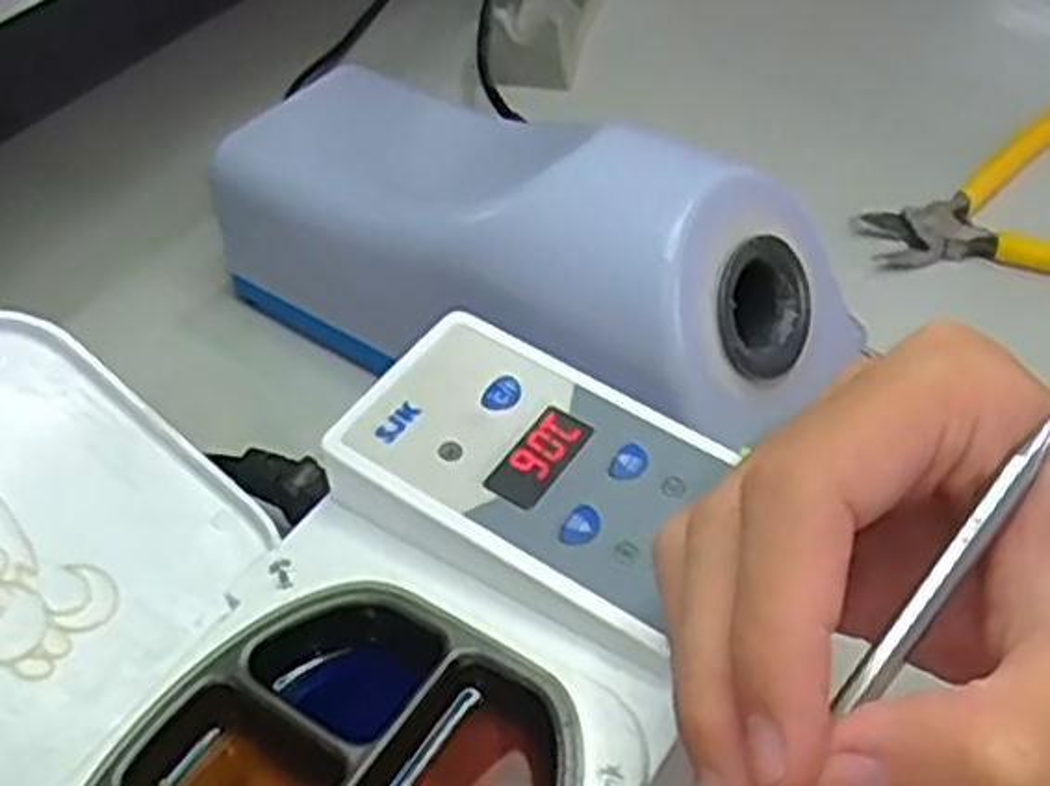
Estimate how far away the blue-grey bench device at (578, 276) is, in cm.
35.1
